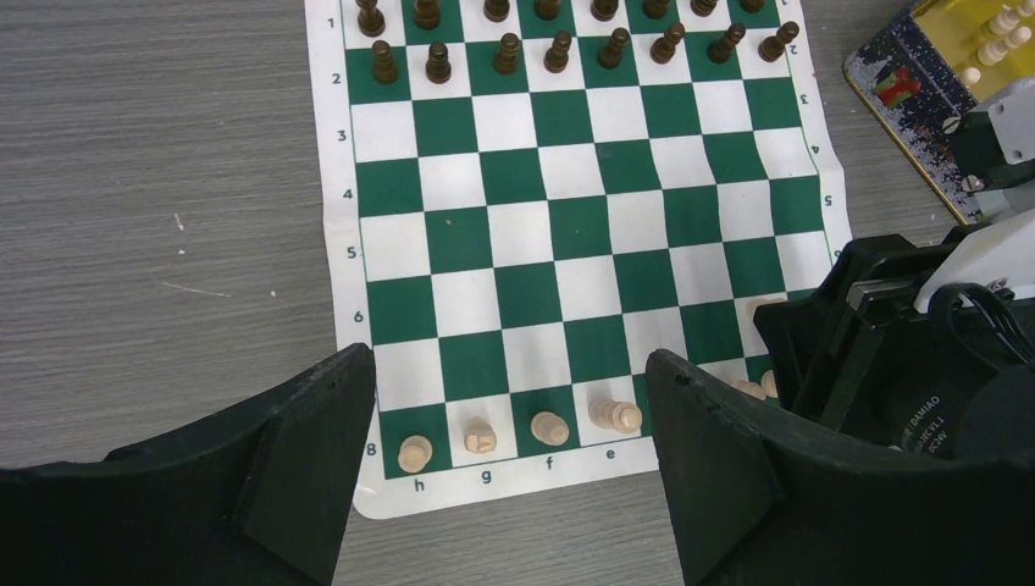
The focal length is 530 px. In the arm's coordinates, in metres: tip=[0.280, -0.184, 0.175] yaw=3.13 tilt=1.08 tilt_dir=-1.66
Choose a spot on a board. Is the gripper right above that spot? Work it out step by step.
Board: pixel (573, 213)
Going straight down, the gripper lands at: (471, 382)
Gap right in the picture ~ 0.060 m
Gap up in the picture ~ 0.103 m
Picture right, in the arm's axes = (cos(yaw), sin(yaw)) = (cos(3.13), sin(3.13)) = (-1.000, 0.012)
Picture up, in the arm's axes = (-sin(yaw), cos(yaw)) = (-0.012, -1.000)
Move = gap right * picture right + gap up * picture up = 0.060 * (-1.000, 0.012) + 0.103 * (-0.012, -1.000) = (-0.061, -0.102) m
Target = tip + move = (0.280, -0.184) + (-0.061, -0.102) = (0.219, -0.286) m
Distance to move = sqrt((-0.061)**2 + (-0.102)**2) = 0.119 m
Lined up (within 0.02 m)? 0.119 >= 0.02, so no
